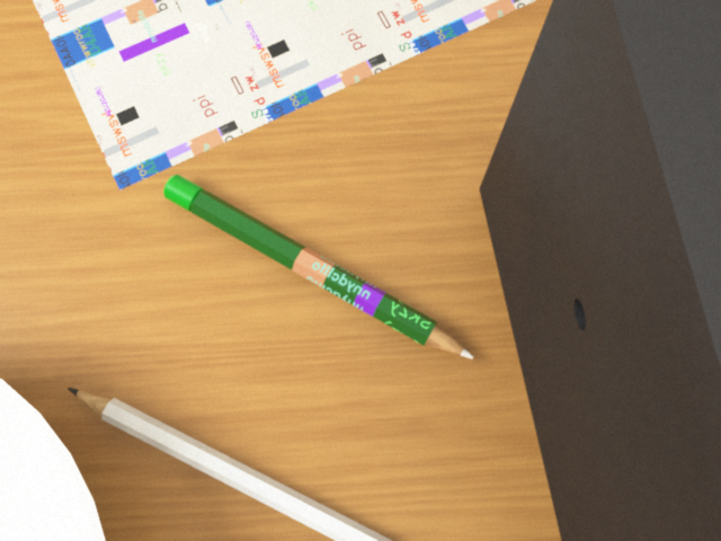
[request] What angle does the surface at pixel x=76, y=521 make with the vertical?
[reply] 35°
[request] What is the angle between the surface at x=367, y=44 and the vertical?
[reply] 90°
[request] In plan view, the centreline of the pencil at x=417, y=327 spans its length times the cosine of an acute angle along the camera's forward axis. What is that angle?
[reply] 61°
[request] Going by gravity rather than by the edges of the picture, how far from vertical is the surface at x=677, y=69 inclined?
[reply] 90°
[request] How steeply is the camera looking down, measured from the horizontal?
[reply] 75°
